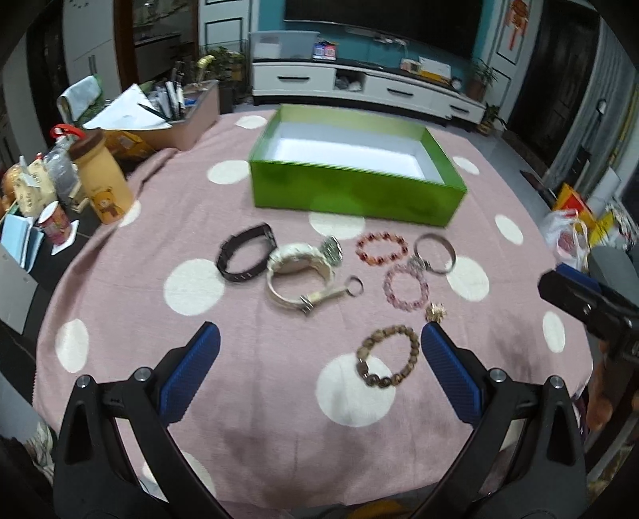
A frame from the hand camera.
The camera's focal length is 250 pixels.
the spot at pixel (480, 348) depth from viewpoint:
218mm
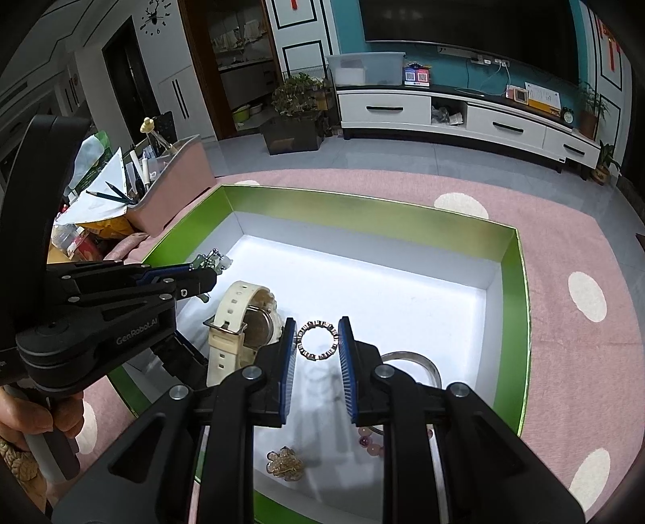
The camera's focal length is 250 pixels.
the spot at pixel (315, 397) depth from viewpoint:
155mm
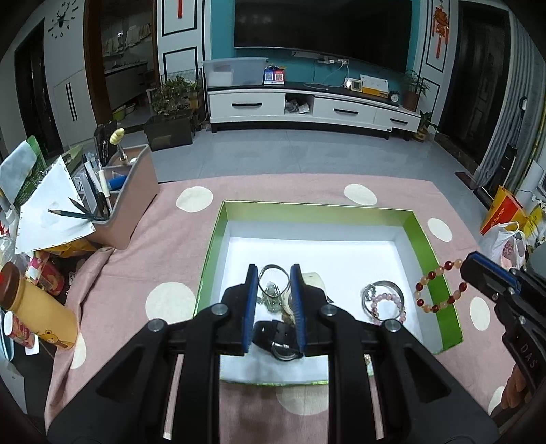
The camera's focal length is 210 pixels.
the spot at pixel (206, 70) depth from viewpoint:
1246mm
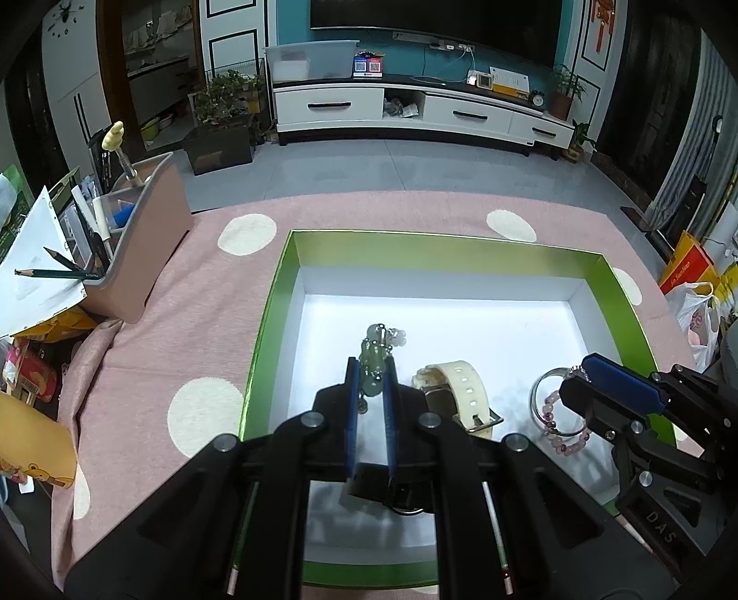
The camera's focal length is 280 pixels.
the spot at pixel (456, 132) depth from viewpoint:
1494mm
